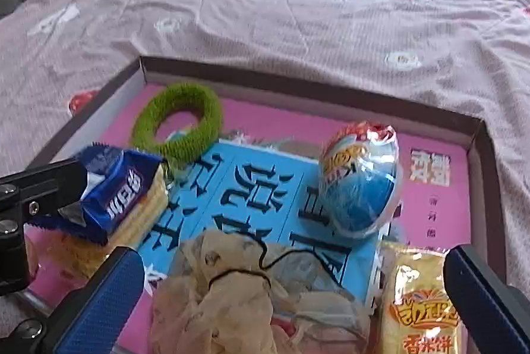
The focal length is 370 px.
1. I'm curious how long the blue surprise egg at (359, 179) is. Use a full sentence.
Tip to tip, the blue surprise egg at (359, 179) measures about 0.065 m.
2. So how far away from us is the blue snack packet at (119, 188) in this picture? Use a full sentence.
The distance between the camera and the blue snack packet at (119, 188) comes out to 0.175 m.
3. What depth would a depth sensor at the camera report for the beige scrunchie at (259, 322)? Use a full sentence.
The range from the camera to the beige scrunchie at (259, 322) is 0.129 m.
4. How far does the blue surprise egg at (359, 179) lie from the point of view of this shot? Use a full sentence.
Looking through the camera, the blue surprise egg at (359, 179) is about 0.183 m away.
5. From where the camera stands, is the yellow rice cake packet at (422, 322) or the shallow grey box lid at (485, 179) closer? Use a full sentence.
Looking at the yellow rice cake packet at (422, 322) and the shallow grey box lid at (485, 179), what sits nearer the lens is the yellow rice cake packet.
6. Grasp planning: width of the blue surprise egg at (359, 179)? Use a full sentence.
In reality, the blue surprise egg at (359, 179) is 0.046 m wide.
